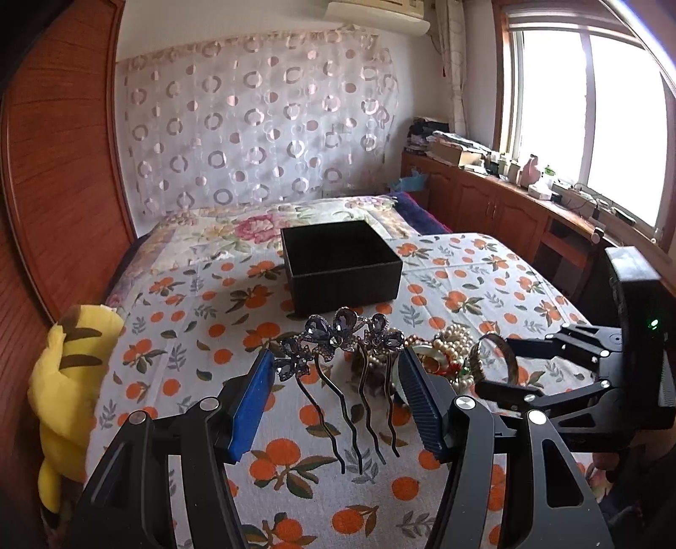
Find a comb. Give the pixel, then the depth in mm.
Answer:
(338,338), 120 mm

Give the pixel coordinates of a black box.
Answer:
(342, 266)

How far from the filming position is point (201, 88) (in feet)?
4.35

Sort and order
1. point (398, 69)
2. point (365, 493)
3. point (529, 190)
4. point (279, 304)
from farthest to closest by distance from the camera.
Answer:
point (398, 69), point (529, 190), point (279, 304), point (365, 493)

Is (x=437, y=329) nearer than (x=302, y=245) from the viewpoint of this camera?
Yes

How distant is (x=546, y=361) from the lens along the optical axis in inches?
9.05

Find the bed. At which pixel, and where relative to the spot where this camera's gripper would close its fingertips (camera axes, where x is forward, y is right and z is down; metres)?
(190,338), offset (0.132, -0.170, 0.024)

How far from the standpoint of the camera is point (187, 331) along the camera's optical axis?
0.27 m

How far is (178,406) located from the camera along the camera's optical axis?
192 mm

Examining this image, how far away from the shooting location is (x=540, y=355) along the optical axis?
0.574 ft

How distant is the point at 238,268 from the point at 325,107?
76.73 inches

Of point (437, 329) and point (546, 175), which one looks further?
point (546, 175)

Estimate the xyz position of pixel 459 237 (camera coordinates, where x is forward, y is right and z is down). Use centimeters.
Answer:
(47.8, 24.6, -10.1)

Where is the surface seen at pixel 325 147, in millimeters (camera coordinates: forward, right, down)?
(1931, -104, -1157)

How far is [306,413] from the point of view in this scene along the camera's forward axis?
202 millimetres

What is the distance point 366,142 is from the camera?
77.26 inches

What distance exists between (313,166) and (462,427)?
222.0 centimetres

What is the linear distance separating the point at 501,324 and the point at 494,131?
6.657ft

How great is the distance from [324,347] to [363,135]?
7.355 ft

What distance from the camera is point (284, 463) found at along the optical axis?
0.538 ft
